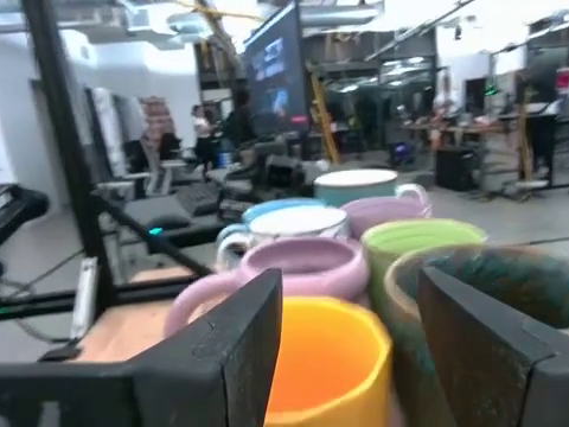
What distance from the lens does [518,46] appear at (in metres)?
4.748

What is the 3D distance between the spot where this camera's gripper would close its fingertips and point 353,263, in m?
0.133

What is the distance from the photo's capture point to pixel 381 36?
5572 millimetres

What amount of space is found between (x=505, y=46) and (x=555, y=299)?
594.9 cm

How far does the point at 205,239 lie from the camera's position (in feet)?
3.632

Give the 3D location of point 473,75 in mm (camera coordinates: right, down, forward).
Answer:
(2614, -1909, 5142)

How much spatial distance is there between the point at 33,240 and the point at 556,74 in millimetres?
5952

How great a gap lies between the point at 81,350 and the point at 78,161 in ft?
1.076

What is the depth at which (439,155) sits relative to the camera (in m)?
4.918

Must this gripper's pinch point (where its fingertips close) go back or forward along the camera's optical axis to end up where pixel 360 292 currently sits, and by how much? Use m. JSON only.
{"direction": "forward", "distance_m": 0.121}

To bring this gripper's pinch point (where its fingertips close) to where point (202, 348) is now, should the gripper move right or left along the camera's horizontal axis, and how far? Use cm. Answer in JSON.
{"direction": "left", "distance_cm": 3.3}

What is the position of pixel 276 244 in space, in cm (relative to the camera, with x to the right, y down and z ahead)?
(-0.5, 2.3, 28.8)

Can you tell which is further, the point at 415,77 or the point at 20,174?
the point at 415,77

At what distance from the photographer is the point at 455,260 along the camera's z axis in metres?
0.214

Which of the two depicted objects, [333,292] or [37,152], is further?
[37,152]

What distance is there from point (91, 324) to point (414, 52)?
594.8 cm

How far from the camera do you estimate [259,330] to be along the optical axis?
0.079 m

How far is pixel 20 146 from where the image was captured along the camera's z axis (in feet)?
15.395

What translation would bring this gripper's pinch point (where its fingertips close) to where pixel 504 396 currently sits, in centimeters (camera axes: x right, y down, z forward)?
(1.9, 1.3, -4.3)

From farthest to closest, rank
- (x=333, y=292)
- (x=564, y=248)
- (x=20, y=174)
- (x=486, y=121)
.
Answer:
(x=20, y=174), (x=486, y=121), (x=564, y=248), (x=333, y=292)

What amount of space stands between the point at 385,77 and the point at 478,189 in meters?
2.200

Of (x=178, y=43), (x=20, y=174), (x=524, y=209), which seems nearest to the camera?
(x=524, y=209)

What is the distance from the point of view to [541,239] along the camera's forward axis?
9.884 ft

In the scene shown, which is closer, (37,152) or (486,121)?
(486,121)

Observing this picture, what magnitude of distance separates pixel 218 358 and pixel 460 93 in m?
5.871

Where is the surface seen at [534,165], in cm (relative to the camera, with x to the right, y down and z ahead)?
(271.1, -52.3, 397.6)

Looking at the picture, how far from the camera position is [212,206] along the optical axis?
48.34 inches
